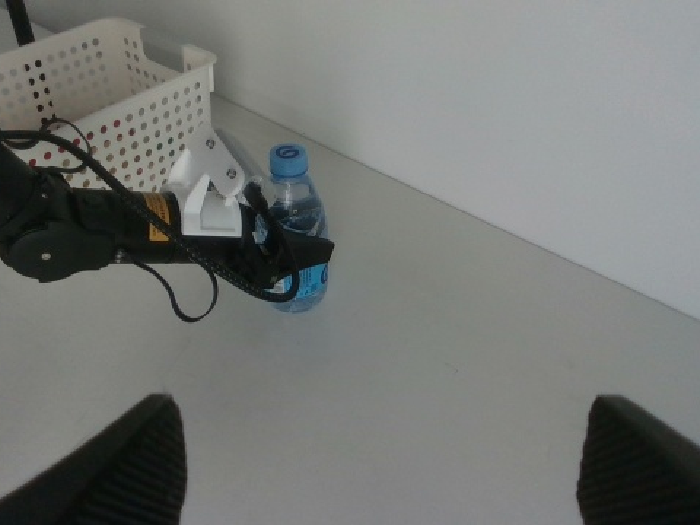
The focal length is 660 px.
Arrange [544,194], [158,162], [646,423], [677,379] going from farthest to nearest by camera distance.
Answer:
[158,162] > [544,194] > [677,379] > [646,423]

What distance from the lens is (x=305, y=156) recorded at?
55.1cm

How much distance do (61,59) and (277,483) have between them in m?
0.561

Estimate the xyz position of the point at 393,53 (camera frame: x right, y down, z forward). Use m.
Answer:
(0.047, -0.227, 0.716)

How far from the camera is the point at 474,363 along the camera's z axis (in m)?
0.596

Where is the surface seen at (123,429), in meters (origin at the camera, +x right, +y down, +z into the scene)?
(-0.034, 0.025, 0.099)

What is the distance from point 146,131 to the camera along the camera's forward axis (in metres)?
0.694

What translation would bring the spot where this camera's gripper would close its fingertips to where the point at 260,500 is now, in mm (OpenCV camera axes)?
(-74, 146, 374)

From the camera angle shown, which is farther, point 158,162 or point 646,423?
point 158,162

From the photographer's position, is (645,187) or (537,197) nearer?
(645,187)

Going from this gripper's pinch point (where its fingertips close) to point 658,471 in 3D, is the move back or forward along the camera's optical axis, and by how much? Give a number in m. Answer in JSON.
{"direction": "back", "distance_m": 0.027}

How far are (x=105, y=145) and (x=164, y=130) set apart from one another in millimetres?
80

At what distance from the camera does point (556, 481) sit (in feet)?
1.674

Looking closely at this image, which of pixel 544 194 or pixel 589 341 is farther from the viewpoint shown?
pixel 544 194

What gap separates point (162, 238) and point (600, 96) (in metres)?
0.397

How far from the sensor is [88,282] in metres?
0.664

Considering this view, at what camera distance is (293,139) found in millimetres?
881

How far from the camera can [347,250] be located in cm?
71.3

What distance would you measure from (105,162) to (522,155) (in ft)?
1.390

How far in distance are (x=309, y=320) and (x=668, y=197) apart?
13.70 inches

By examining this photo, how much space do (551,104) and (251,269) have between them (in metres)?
0.326

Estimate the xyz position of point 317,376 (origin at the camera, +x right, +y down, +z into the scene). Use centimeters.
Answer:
(-2.9, 10.1, 58.1)

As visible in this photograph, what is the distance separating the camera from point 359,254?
0.707m

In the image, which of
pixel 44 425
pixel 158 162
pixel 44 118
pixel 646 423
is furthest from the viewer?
pixel 44 118

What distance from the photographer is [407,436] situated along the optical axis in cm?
53.8

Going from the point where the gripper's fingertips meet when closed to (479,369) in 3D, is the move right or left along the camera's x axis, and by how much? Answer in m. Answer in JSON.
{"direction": "right", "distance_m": 0.109}

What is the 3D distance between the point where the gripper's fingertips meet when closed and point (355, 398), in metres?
0.454
